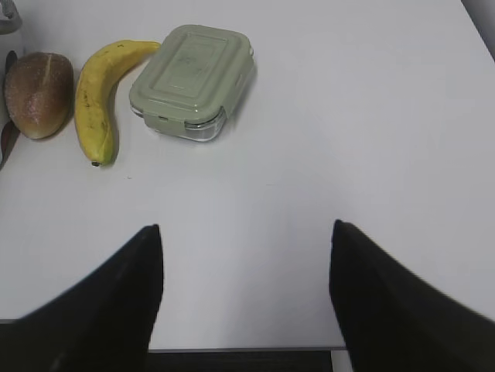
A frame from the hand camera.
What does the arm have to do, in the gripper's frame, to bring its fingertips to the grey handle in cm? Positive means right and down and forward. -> [-25.4, -4.6, +36.3]
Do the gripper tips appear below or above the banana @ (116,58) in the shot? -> Below.
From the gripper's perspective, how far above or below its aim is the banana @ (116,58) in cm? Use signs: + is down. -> -0.5
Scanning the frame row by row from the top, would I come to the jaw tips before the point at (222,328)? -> Yes.
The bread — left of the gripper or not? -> Yes.
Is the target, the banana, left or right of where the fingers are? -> left
